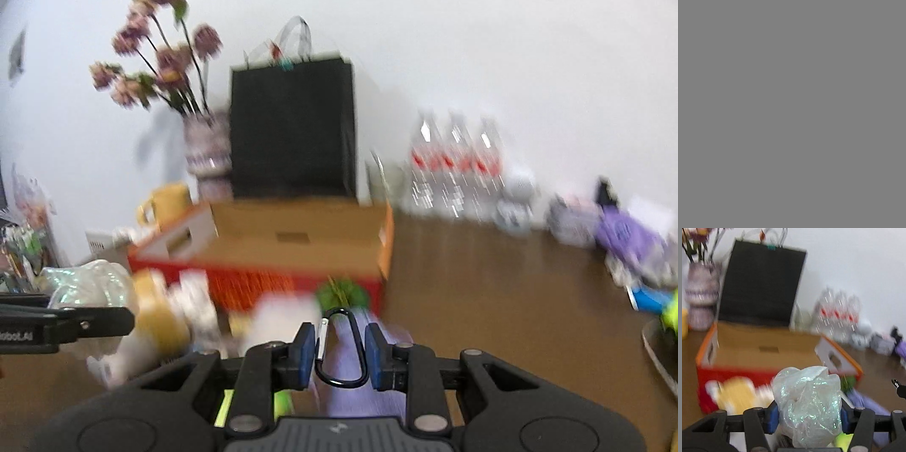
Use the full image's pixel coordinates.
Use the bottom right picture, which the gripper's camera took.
Straight-line distance, the table located at (887, 377) to the point at (853, 449): fifty-six centimetres.
Straight-line distance, the point at (785, 417) to the point at (784, 262): fifty-two centimetres.
Straight-line distance, the plush toy located at (737, 395) to the crumpled iridescent plastic bag located at (808, 405): thirteen centimetres.
